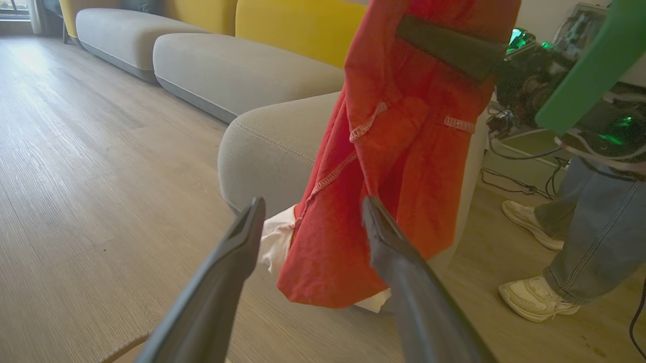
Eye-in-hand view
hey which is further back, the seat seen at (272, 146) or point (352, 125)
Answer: seat seen at (272, 146)
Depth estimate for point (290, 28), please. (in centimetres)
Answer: 148.5
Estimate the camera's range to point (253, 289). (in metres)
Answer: 0.599
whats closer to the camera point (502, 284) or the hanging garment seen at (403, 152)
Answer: hanging garment seen at (403, 152)
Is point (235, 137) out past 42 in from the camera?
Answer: no
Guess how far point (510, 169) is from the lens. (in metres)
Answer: 1.494
